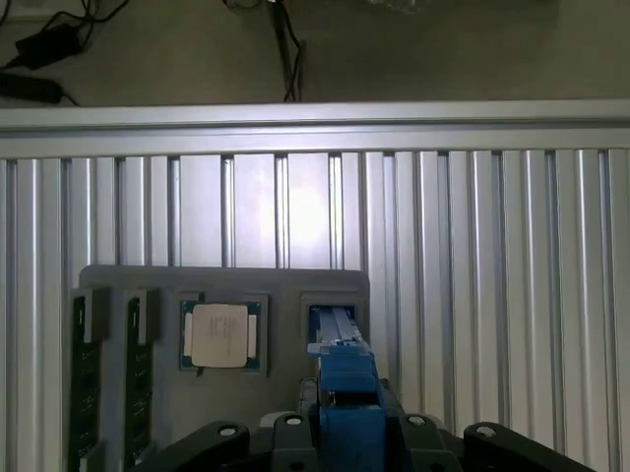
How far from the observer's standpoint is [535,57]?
112.0 cm

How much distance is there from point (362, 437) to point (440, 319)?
0.193 m

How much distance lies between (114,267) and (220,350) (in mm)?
96

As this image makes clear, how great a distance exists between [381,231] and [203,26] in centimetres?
111.2

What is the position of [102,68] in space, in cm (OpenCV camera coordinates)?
(-61.7, -50.4, 111.9)

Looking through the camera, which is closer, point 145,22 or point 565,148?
point 565,148

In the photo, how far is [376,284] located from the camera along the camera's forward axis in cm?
28.0

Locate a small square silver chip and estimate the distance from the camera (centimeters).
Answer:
[222,334], 25.7 centimeters

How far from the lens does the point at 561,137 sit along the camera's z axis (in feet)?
0.933

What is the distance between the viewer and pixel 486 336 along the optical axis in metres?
0.279

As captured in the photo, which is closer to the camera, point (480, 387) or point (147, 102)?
point (480, 387)

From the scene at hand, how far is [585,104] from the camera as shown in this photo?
0.930 feet

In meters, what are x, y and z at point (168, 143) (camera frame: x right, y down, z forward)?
(-0.106, -0.071, 0.281)

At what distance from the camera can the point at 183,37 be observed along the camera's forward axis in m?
1.123

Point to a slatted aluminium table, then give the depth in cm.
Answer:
[472, 256], 28.2 cm

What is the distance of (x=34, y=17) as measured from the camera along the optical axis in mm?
1104

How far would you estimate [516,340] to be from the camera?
279 millimetres

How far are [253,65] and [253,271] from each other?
1.009 metres
